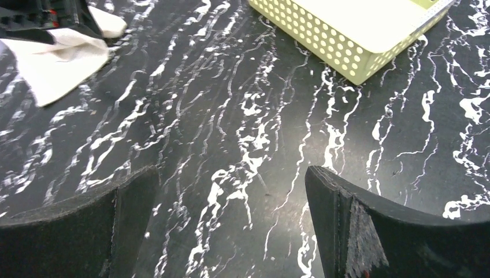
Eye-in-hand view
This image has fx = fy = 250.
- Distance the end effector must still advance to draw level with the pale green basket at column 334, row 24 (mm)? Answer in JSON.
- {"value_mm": 241}
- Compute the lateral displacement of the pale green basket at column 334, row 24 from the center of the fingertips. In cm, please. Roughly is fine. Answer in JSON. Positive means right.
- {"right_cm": 13}
